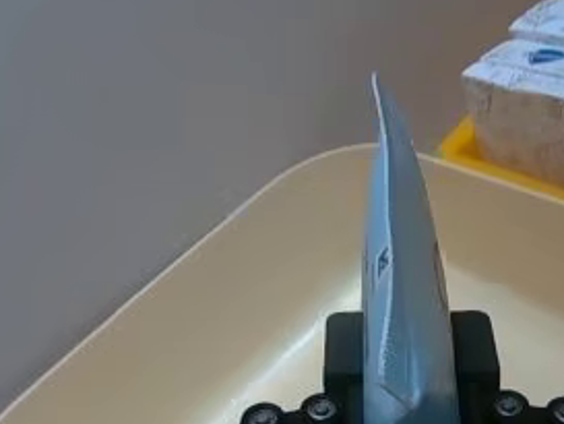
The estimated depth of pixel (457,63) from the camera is 43.5 cm.
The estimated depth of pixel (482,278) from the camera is 37.5 cm.
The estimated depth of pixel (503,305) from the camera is 36.6 cm.
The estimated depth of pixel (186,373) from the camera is 39.4 cm.
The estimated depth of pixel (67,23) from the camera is 32.8 cm.
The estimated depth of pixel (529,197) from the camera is 30.9 cm.
